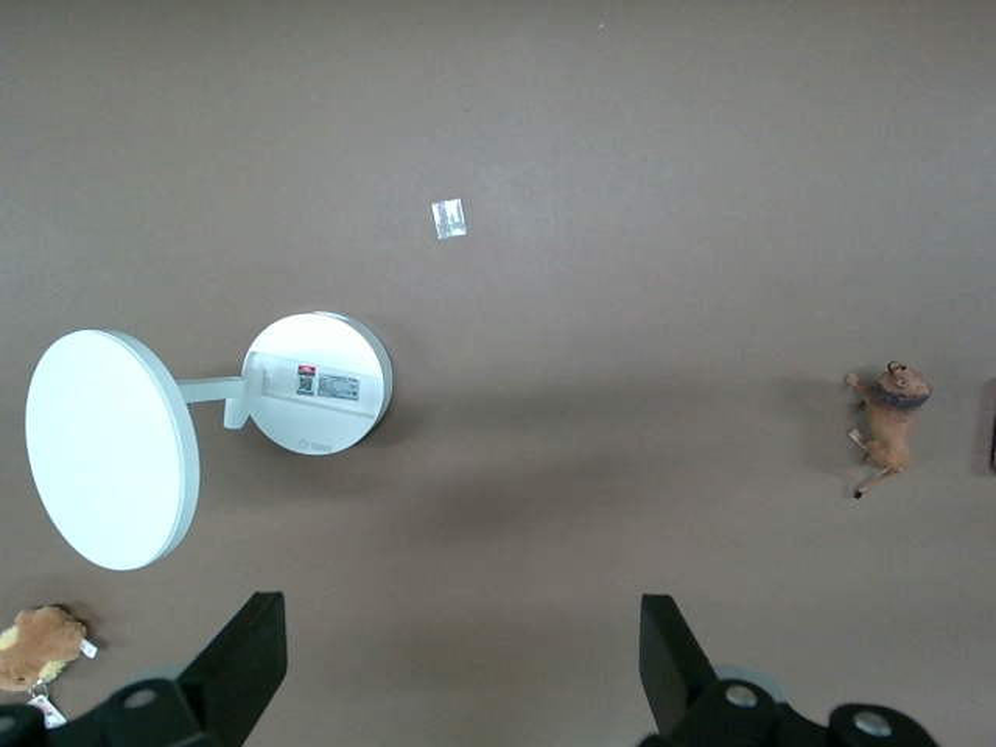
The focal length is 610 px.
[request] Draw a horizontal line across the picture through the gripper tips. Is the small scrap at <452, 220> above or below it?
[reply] above
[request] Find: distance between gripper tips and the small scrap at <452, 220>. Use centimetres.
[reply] ~39.1 cm
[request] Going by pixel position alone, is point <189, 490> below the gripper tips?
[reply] no
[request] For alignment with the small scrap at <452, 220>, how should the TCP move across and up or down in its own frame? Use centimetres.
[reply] 3.3 cm left; 16.5 cm up
